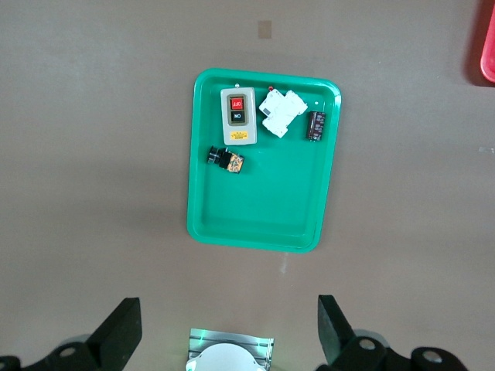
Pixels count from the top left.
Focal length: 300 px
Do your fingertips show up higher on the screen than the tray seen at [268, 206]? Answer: No.
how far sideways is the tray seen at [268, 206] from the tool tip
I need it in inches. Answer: From here, 1.9in to the right.
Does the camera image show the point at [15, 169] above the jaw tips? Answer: Yes.
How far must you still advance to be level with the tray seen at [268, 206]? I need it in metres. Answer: 0.441m along the approach axis.
